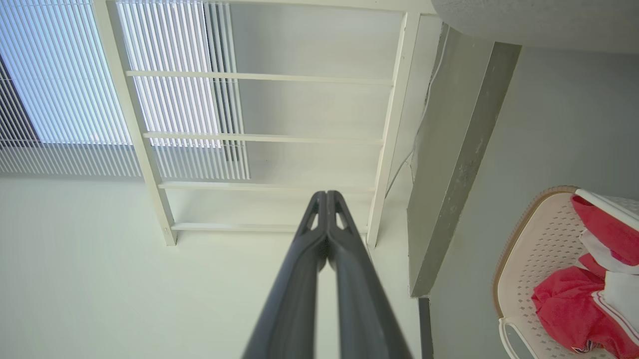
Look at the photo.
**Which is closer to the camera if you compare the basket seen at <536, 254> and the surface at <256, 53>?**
When the basket seen at <536, 254> and the surface at <256, 53> are compared by distance to the camera, the closer is the basket seen at <536, 254>.

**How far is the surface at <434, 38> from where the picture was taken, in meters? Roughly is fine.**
The distance between the lens and the surface at <434, 38> is 0.86 m.

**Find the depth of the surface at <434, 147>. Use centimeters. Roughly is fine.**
The surface at <434, 147> appears at a camera distance of 86 cm.

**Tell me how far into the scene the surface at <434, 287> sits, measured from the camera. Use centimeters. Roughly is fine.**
The z-distance from the camera to the surface at <434, 287> is 97 cm.

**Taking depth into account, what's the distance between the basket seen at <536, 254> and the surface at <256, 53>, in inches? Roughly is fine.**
The vector from the basket seen at <536, 254> to the surface at <256, 53> has a length of 39 in.

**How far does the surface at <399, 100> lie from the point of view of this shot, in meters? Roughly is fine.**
Relative to the camera, the surface at <399, 100> sits at a depth of 0.76 m.

